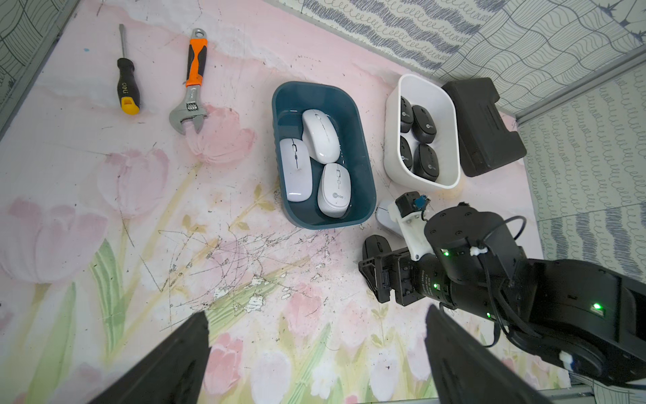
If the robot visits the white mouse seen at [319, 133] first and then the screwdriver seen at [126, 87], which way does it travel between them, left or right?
Left

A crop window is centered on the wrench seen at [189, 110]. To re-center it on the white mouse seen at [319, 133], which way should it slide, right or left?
Right

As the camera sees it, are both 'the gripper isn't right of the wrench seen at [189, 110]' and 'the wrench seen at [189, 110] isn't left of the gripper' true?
No

